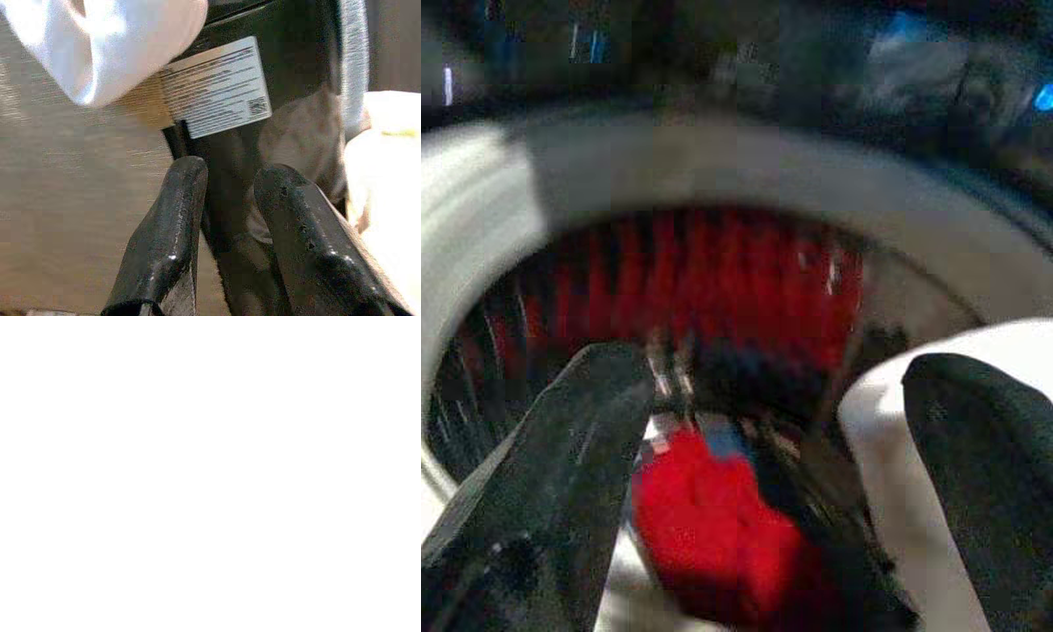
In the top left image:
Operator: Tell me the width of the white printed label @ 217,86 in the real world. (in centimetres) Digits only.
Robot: 5.8
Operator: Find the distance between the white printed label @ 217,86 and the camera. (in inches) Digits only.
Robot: 5.9
